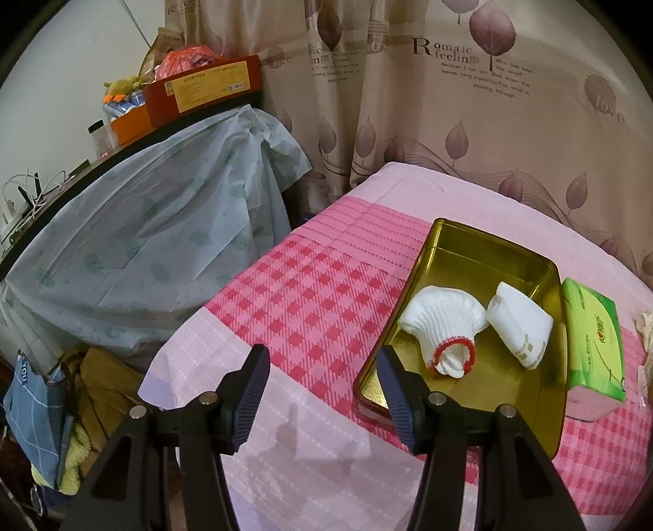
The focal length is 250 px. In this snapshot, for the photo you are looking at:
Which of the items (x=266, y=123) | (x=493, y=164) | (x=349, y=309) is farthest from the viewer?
(x=266, y=123)

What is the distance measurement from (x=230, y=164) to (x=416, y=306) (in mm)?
633

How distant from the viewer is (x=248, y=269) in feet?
1.020

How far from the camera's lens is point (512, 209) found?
14.47 inches

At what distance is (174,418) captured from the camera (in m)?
0.067

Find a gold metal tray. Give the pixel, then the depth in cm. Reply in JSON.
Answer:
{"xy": [457, 253], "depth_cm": 28.6}

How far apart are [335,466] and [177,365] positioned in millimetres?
187

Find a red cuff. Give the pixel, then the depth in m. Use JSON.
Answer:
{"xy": [443, 327], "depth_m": 0.177}

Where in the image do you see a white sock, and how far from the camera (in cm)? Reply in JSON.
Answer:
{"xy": [520, 329], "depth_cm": 17.9}

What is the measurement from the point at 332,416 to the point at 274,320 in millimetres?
116

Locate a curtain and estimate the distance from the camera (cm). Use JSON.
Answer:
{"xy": [449, 102], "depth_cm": 36.0}

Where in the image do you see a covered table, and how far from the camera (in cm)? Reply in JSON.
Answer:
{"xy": [143, 237], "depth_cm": 51.9}

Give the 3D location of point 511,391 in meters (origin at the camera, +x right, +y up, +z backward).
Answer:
(0.179, -0.105, -0.168)

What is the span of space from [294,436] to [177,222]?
0.617 m

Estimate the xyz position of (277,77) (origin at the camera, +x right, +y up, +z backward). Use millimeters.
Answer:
(-130, 589, -540)

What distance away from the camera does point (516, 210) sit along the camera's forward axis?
36.4 centimetres

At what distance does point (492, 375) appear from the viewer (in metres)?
0.185

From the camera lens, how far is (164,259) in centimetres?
57.8

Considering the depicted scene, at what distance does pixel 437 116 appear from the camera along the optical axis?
1.315 ft

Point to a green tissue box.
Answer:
(594,343)

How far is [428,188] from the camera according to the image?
42.3 centimetres

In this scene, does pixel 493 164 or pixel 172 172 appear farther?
pixel 172 172

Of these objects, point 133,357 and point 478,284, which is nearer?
point 478,284
